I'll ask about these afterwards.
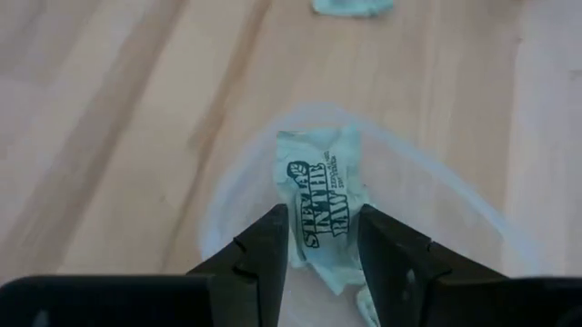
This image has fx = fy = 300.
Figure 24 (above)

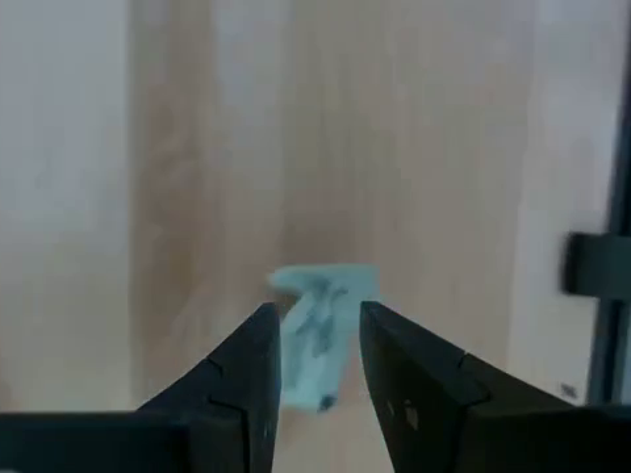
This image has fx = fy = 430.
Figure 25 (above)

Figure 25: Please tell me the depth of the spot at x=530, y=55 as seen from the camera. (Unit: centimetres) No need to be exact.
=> 16 centimetres
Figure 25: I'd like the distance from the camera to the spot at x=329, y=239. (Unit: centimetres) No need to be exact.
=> 14 centimetres
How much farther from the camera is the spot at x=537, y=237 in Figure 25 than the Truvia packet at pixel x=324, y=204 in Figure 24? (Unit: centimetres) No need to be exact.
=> 6 centimetres
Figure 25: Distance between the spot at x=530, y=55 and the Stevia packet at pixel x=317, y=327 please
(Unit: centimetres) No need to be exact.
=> 12 centimetres
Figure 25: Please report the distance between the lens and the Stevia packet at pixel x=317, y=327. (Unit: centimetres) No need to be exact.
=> 13 centimetres
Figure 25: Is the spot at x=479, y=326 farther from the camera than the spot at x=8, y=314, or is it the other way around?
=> the spot at x=479, y=326
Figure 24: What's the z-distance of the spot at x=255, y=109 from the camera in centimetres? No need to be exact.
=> 17 centimetres
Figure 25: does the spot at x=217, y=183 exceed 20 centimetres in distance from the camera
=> no
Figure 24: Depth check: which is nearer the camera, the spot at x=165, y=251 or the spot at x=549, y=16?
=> the spot at x=165, y=251
